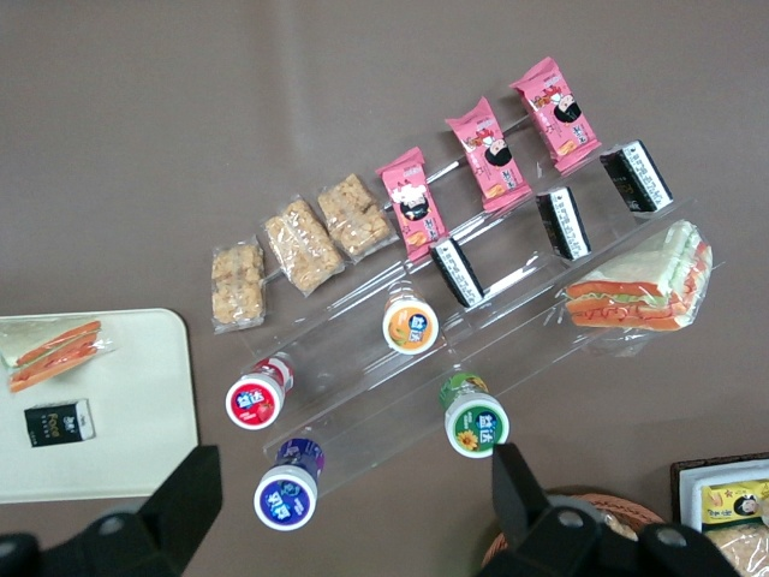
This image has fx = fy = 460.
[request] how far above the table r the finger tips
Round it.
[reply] Approximately 47 centimeters
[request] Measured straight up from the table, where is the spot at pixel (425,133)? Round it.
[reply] Approximately 0 centimeters
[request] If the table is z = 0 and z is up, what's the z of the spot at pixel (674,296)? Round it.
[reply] Approximately 25 centimeters
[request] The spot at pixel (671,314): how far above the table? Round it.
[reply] Approximately 25 centimeters
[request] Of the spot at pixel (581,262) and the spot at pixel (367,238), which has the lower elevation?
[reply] The spot at pixel (367,238)
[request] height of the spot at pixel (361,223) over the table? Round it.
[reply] Approximately 5 centimeters
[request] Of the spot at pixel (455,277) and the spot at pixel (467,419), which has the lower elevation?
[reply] The spot at pixel (455,277)
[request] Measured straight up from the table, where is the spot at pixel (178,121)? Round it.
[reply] Approximately 0 centimeters
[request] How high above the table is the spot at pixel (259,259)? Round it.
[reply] Approximately 2 centimeters
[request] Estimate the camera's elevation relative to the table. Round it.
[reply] Approximately 62 centimeters
